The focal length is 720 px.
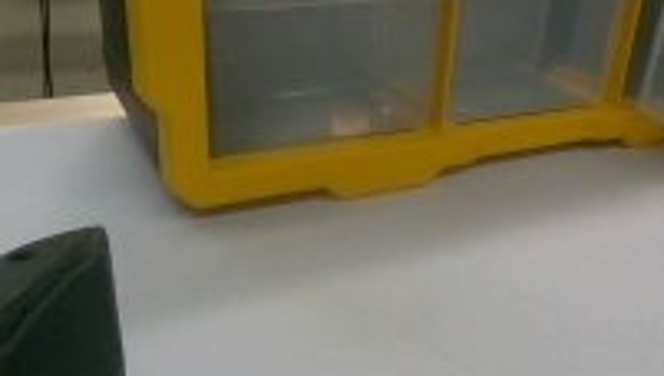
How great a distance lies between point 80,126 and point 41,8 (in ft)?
4.030

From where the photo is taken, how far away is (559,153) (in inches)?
15.70

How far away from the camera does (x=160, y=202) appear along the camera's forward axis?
0.331 m

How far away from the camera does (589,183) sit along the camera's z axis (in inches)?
14.55

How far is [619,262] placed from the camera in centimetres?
30.0

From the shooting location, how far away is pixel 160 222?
1.035 feet

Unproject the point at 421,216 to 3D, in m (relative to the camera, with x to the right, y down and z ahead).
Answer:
(0.042, 0.013, 0.329)

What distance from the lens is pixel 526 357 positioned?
24.3cm

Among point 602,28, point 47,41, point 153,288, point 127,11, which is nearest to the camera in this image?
point 153,288

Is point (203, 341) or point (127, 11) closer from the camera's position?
point (203, 341)

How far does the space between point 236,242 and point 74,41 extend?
4.527ft

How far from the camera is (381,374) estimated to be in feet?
0.764

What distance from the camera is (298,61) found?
1.048 feet

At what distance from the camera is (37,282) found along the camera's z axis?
0.076m

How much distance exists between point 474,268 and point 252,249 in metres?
0.091

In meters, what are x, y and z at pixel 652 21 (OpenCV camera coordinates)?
(0.174, -0.091, 0.379)

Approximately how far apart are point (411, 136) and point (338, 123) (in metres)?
0.037

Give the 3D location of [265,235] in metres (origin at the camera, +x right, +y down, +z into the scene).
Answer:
(-0.028, 0.021, 0.310)

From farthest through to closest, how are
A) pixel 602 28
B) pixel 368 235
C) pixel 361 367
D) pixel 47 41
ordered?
pixel 47 41 > pixel 602 28 > pixel 368 235 > pixel 361 367

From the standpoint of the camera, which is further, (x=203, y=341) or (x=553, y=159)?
(x=553, y=159)

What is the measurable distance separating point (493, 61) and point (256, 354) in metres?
0.204

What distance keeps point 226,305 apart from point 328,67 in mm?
121

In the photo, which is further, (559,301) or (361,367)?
(559,301)
